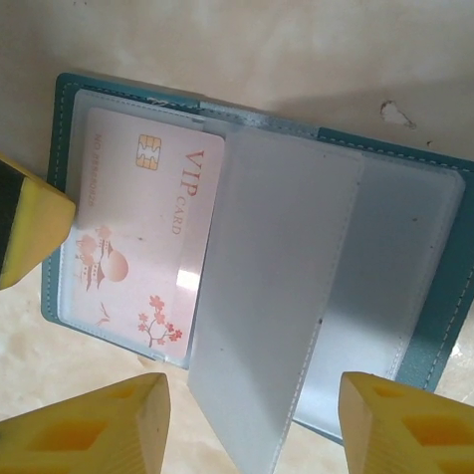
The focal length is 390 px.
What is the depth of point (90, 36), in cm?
14.2
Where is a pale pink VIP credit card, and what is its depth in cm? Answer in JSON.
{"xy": [132, 229], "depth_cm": 14.5}
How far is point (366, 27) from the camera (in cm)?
11.8
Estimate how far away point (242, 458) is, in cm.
11.5
